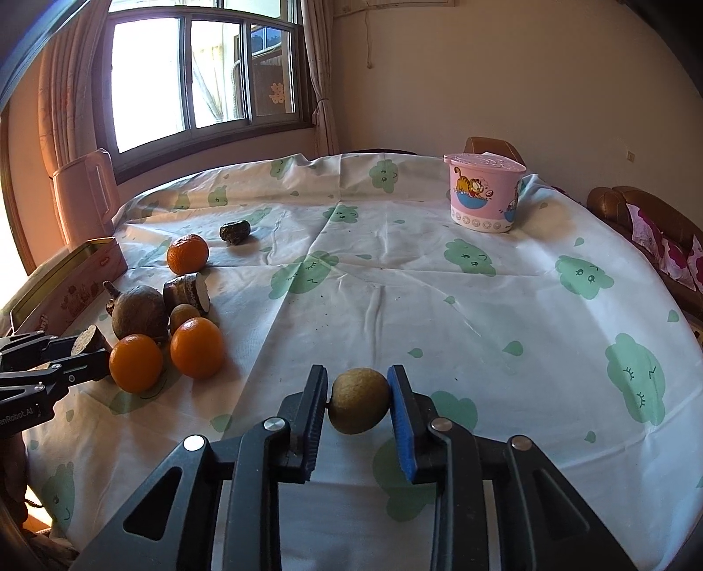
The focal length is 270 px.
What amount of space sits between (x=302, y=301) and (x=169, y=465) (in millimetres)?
150

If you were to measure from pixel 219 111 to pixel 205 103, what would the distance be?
13.7 cm

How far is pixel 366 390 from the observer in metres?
0.099

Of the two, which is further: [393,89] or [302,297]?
[393,89]

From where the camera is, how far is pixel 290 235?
28.2cm

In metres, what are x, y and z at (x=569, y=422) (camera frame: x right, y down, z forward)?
(0.115, 0.064, 0.100)

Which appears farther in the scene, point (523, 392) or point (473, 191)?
point (473, 191)

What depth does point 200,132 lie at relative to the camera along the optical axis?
3.884 feet

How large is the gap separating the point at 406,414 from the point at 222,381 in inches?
4.27

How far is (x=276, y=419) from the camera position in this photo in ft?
0.251

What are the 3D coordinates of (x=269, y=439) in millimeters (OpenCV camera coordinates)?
(-24, 39, 67)

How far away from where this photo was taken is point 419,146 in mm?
2058

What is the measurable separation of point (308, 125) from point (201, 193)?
6.691 feet

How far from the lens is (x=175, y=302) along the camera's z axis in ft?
0.536

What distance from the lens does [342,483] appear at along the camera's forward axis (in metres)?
0.095

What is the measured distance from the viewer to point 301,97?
179.7 cm

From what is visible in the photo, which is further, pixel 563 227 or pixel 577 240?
pixel 563 227

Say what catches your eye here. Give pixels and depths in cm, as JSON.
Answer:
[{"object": "oranges", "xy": [135, 363], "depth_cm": 11.7}, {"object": "small round brown-green fruit", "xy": [360, 400], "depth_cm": 9.8}, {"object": "tablecloth", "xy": [440, 308], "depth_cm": 18.2}, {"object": "pink lidded cartoon tub", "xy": [483, 193], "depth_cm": 25.8}]
